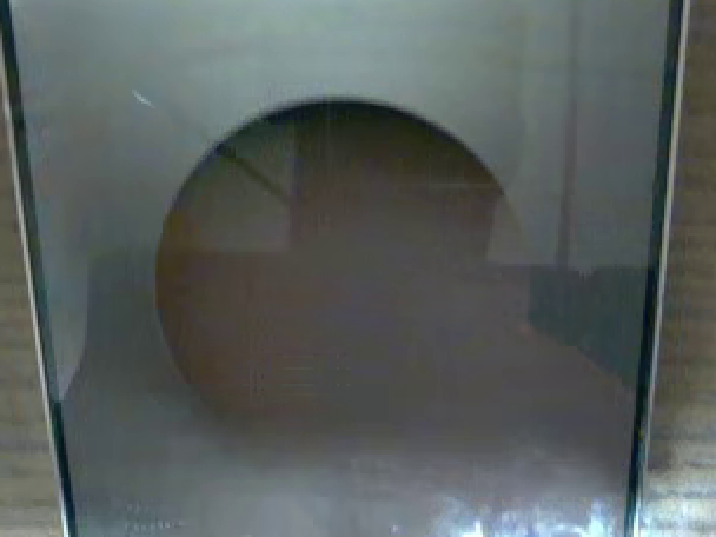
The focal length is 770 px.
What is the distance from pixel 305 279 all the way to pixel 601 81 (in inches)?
1.79

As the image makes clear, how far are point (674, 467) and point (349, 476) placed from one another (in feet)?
0.154

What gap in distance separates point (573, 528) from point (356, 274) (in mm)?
50

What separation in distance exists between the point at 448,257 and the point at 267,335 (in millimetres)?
27

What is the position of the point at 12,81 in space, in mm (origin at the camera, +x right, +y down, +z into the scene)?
(-44, -24, 98)

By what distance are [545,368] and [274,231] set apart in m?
0.042

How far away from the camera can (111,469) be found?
10.9 cm

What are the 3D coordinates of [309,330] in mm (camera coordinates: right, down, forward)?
(-7, 9, 105)

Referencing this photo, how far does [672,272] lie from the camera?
0.103 meters

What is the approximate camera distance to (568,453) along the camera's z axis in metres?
0.108

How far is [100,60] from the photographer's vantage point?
0.320 ft

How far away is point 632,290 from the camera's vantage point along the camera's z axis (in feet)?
0.338

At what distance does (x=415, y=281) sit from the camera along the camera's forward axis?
10.3cm

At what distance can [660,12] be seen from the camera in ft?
0.315

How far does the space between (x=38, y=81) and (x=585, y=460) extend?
0.090m

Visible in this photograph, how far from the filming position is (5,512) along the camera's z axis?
4.36 inches

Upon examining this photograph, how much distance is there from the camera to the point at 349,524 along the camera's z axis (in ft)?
0.362

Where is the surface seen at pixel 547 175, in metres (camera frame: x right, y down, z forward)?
(0.025, -0.012, 0.100)
